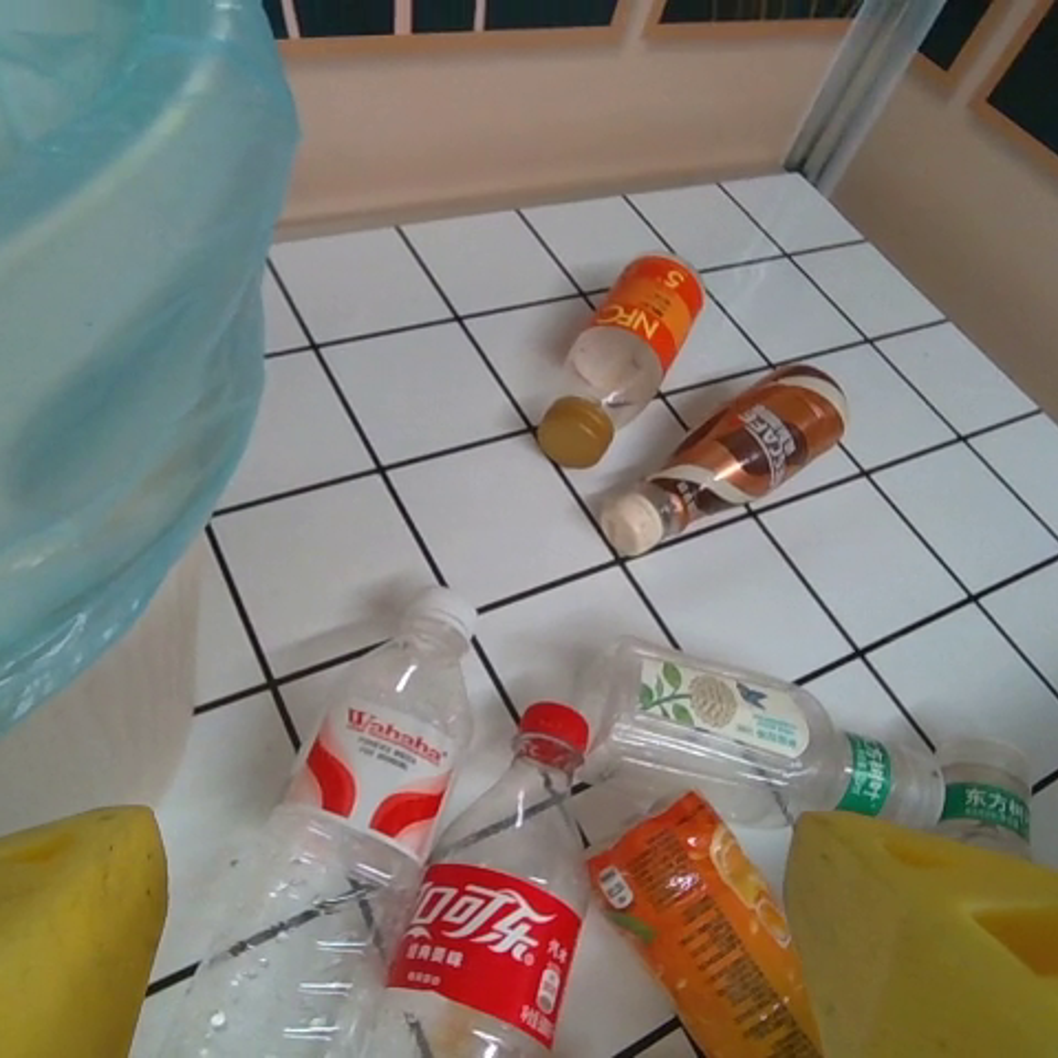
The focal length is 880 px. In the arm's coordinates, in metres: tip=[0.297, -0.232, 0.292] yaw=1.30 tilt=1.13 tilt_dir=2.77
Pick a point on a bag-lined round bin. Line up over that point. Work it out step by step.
Bag-lined round bin: at (5, 441)
Spot straight below the gripper: below the image
Offset right in the image ≈ -0.065 m
Offset up in the image ≈ 0.052 m
Image right, in the arm's axes = (cos(yaw), sin(yaw)) = (cos(1.30), sin(1.30)) = (0.267, 0.964)
Image up, in the arm's axes = (-sin(yaw), cos(yaw)) = (-0.964, 0.267)
Move = offset right × image right + offset up × image up = -0.065 × (0.267, 0.964) + 0.052 × (-0.964, 0.267) = (-0.067, -0.049) m
Target = tip + move = (0.297, -0.232) + (-0.067, -0.049) = (0.230, -0.281) m
Distance to move = √((-0.067)² + (-0.049)²) = 0.083 m
Lined up already (within 0.02 m)? 0.083 ≥ 0.02, so no
